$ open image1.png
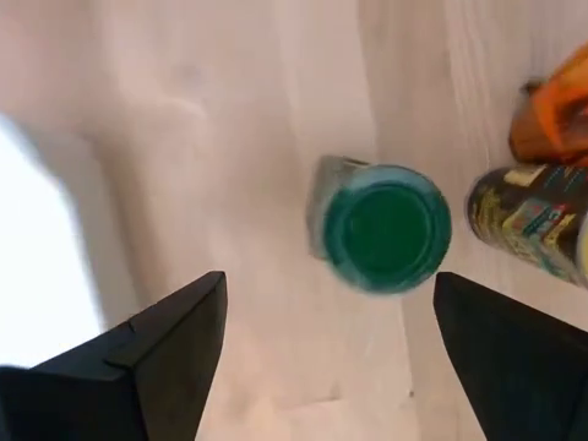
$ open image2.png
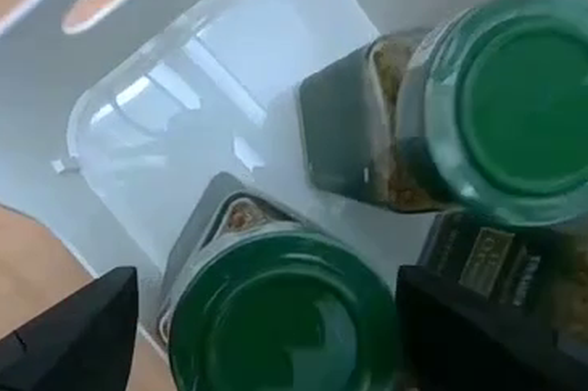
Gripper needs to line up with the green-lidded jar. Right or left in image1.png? right
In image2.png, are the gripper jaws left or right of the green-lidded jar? left
